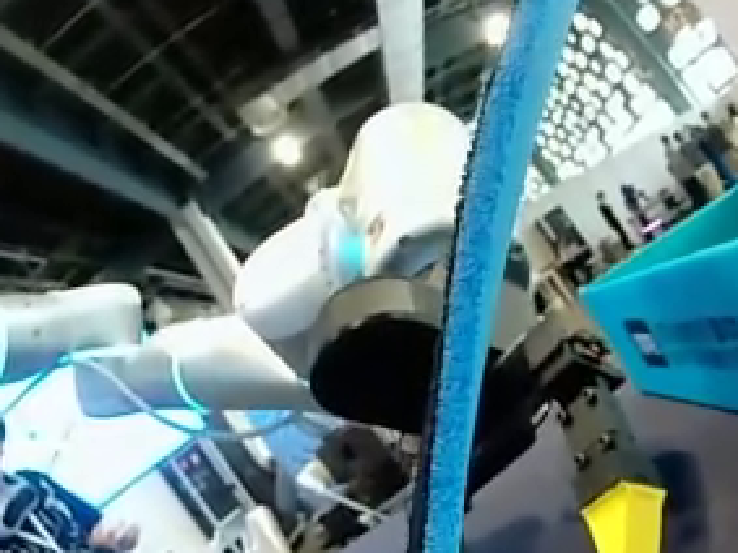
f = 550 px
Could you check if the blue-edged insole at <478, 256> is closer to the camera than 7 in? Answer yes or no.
Yes
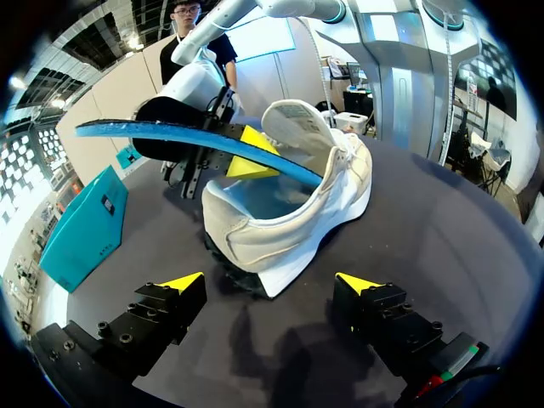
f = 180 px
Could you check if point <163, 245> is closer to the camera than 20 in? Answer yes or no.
Yes
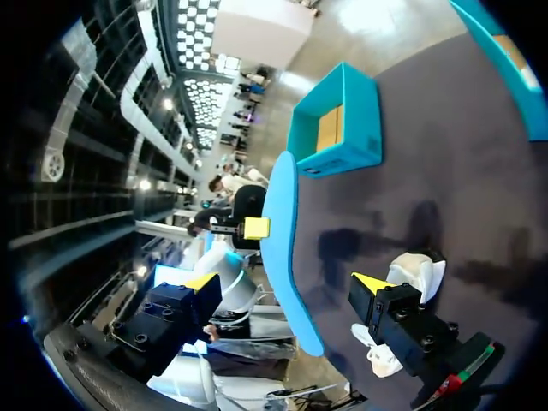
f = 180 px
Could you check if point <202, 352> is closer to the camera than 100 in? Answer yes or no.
Yes
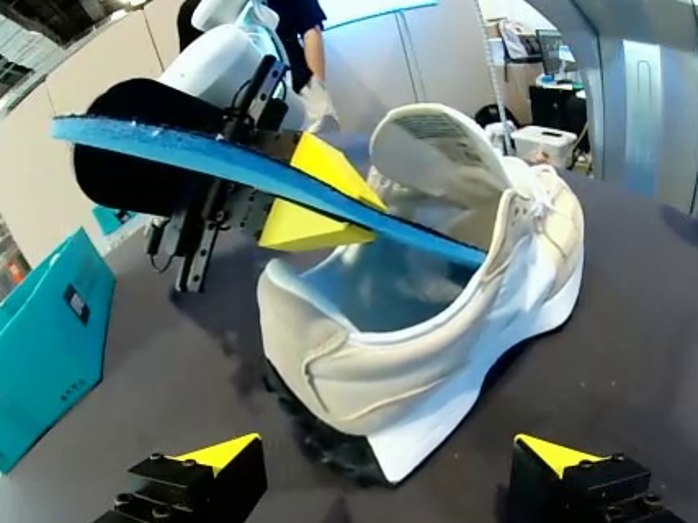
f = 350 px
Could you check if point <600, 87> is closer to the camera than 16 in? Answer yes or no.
No
